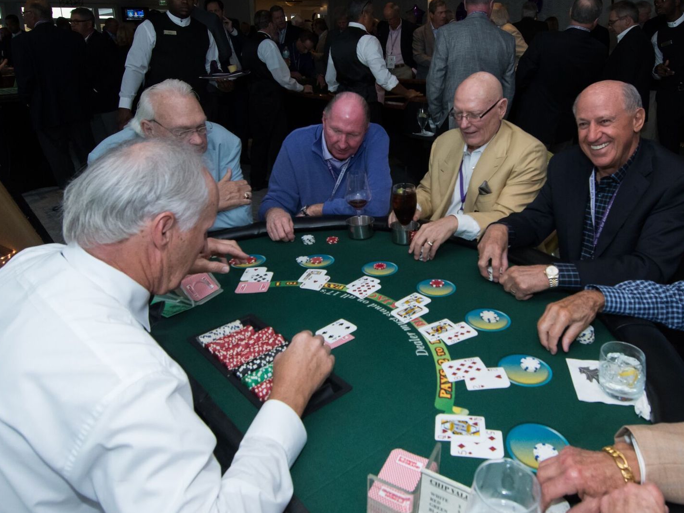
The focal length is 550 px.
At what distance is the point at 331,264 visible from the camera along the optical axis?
6.57 feet

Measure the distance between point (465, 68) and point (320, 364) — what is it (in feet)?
12.3

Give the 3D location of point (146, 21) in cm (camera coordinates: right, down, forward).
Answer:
(-166, -200, 485)

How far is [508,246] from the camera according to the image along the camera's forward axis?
81.8 inches

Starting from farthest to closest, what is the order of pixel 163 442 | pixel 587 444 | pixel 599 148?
pixel 599 148 → pixel 587 444 → pixel 163 442

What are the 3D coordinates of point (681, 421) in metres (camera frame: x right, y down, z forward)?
(0.71, 0.34, 1.11)

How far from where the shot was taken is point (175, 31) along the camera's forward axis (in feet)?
16.0

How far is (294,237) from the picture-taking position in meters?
2.29

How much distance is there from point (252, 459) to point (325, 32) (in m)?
9.69

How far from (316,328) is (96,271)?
65cm

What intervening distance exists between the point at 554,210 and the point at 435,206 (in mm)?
803

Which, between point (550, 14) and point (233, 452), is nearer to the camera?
point (233, 452)

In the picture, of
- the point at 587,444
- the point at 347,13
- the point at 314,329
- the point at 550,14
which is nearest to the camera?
the point at 587,444

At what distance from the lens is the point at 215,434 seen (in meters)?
1.25

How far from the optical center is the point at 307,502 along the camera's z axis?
3.34 ft

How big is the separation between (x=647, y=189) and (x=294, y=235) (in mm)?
1366

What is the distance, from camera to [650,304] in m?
1.59

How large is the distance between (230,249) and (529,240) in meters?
1.19

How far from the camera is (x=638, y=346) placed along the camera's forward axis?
1.37 m

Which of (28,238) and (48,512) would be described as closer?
(48,512)

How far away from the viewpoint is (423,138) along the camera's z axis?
509cm

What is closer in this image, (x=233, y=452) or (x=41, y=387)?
(x=41, y=387)

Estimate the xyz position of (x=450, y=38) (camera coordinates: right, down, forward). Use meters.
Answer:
(0.88, -1.75, 4.40)
